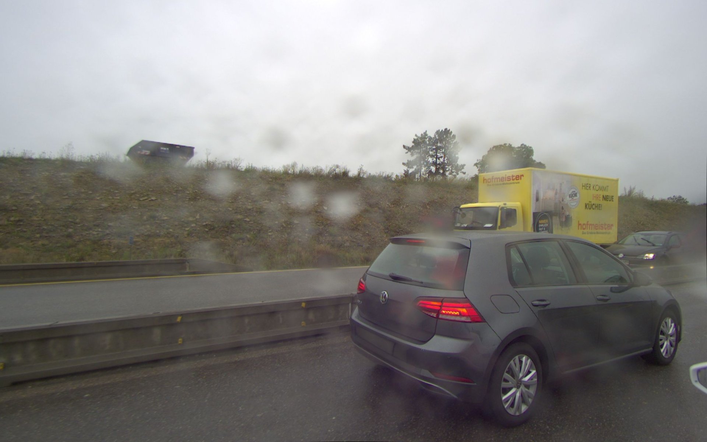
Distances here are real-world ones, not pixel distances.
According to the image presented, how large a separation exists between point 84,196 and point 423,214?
2070 centimetres

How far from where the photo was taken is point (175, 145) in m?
25.6

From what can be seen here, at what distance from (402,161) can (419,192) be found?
1148 inches

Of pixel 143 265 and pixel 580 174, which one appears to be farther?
pixel 580 174

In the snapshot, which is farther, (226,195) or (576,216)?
(226,195)

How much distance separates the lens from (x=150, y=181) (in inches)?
827

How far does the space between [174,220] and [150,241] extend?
2189 mm

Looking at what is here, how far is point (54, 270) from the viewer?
9.47m

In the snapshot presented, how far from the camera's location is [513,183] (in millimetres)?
15230

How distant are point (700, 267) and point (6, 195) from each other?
89.8 ft

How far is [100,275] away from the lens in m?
9.91

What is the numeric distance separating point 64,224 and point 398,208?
19908 millimetres

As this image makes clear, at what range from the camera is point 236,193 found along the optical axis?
22599 millimetres

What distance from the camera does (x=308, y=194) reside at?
2535 centimetres

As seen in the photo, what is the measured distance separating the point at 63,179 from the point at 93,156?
3.32 m

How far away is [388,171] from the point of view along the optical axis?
33.6 m

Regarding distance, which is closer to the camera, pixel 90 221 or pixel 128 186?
pixel 90 221

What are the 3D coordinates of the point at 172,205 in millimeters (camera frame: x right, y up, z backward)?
(-9908, 956, -19527)

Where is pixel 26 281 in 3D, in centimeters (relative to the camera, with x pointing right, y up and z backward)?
(-804, -136, -884)

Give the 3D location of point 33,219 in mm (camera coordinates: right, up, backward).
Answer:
(-13893, 182, -15622)

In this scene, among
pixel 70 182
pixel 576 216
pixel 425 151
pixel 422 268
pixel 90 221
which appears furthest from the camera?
pixel 425 151

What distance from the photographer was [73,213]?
55.7 feet

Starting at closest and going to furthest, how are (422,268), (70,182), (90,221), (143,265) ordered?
(422,268) → (143,265) → (90,221) → (70,182)
